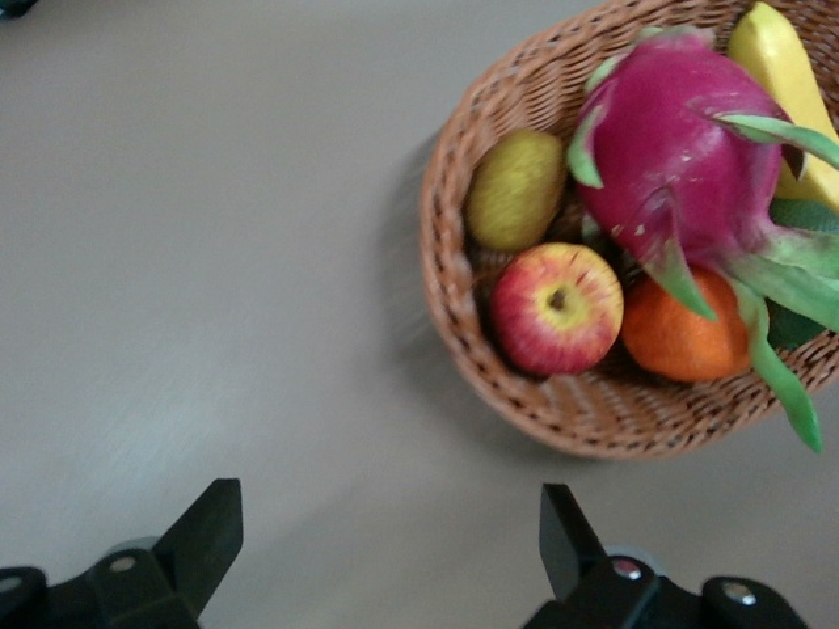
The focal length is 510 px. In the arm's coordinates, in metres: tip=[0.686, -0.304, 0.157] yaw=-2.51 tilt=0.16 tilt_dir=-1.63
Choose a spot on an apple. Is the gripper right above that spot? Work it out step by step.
Apple: pixel (557, 295)
Going straight down, the gripper lands at: (382, 427)
Error right in the picture: about 0.090 m
Error up in the picture: about 0.077 m
Picture right, in the arm's axes = (cos(yaw), sin(yaw)) = (cos(-2.51), sin(-2.51)) = (-0.807, -0.590)
Picture up, in the arm's axes = (-sin(yaw), cos(yaw)) = (0.590, -0.807)
Move = error right * picture right + error up * picture up = 0.090 * (-0.807, -0.590) + 0.077 * (0.590, -0.807) = (-0.027, -0.115) m
Target = tip + move = (0.686, -0.304) + (-0.027, -0.115) = (0.659, -0.419) m
Distance to move = sqrt((-0.027)^2 + (-0.115)^2) = 0.118 m
Lined up (within 0.02 m)? 0.118 >= 0.02, so no
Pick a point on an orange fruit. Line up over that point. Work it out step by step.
Orange fruit: pixel (677, 343)
Going straight down, the gripper lands at: (382, 427)
Error right in the picture: about 0.156 m
Error up in the picture: about 0.051 m
Picture right, in the arm's axes = (cos(yaw), sin(yaw)) = (cos(-2.51), sin(-2.51)) = (-0.807, -0.590)
Picture up, in the arm's axes = (-sin(yaw), cos(yaw)) = (0.590, -0.807)
Move = error right * picture right + error up * picture up = 0.156 * (-0.807, -0.590) + 0.051 * (0.590, -0.807) = (-0.096, -0.133) m
Target = tip + move = (0.686, -0.304) + (-0.096, -0.133) = (0.590, -0.437) m
Distance to move = sqrt((-0.096)^2 + (-0.133)^2) = 0.164 m
Lined up before the move (within 0.02 m)? 0.164 >= 0.02, so no
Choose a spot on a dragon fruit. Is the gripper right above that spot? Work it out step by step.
Dragon fruit: pixel (679, 144)
Going straight down, the gripper lands at: (382, 427)
Error right in the picture: about 0.137 m
Error up in the picture: about 0.143 m
Picture right, in the arm's axes = (cos(yaw), sin(yaw)) = (cos(-2.51), sin(-2.51)) = (-0.807, -0.590)
Picture up, in the arm's axes = (-sin(yaw), cos(yaw)) = (0.590, -0.807)
Move = error right * picture right + error up * picture up = 0.137 * (-0.807, -0.590) + 0.143 * (0.590, -0.807) = (-0.026, -0.196) m
Target = tip + move = (0.686, -0.304) + (-0.026, -0.196) = (0.660, -0.500) m
Distance to move = sqrt((-0.026)^2 + (-0.196)^2) = 0.198 m
Lined up (within 0.02 m)? 0.198 >= 0.02, so no
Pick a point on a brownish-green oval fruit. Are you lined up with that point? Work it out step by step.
Brownish-green oval fruit: pixel (519, 176)
Going straight down, the gripper lands at: (382, 427)
Error right in the picture: about 0.071 m
Error up in the picture: about 0.138 m
Picture right, in the arm's axes = (cos(yaw), sin(yaw)) = (cos(-2.51), sin(-2.51)) = (-0.807, -0.590)
Picture up, in the arm's axes = (-sin(yaw), cos(yaw)) = (0.590, -0.807)
Move = error right * picture right + error up * picture up = 0.071 * (-0.807, -0.590) + 0.138 * (0.590, -0.807) = (0.024, -0.153) m
Target = tip + move = (0.686, -0.304) + (0.024, -0.153) = (0.710, -0.457) m
Distance to move = sqrt(0.024^2 + (-0.153)^2) = 0.155 m
Lined up (within 0.02 m)? 0.155 >= 0.02, so no
